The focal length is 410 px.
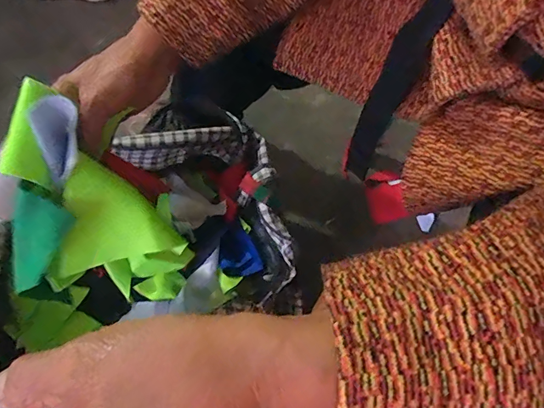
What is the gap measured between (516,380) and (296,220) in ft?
2.00

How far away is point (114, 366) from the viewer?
0.14 metres

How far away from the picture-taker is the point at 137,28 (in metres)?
0.32

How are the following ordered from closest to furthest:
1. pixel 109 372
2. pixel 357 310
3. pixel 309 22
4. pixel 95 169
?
pixel 109 372
pixel 357 310
pixel 95 169
pixel 309 22

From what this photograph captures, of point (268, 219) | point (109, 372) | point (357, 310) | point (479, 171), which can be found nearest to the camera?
point (109, 372)

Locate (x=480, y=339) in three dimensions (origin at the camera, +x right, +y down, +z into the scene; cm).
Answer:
(7.4, 4.8, 15.4)

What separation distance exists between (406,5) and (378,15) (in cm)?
2.6

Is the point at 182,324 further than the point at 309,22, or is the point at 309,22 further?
the point at 309,22

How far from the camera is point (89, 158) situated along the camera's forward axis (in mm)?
305

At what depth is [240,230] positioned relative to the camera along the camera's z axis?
1.995 feet

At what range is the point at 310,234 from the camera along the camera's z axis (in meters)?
0.75

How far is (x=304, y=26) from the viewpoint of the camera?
41.3cm

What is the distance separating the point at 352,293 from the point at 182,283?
1.498 feet

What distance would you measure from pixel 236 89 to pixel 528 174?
1.296ft

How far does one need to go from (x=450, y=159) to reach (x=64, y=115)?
31.2 cm

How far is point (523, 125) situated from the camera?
31.1 centimetres

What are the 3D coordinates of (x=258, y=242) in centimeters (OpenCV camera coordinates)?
(-2.2, 5.8, 62.5)

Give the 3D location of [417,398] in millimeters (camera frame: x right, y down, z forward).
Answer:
(49, 67, 147)

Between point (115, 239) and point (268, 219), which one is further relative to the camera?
point (268, 219)

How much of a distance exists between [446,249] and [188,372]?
4.70 inches

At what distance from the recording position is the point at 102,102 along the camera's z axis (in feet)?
1.05

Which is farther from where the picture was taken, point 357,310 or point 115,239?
point 115,239

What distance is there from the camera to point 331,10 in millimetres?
411
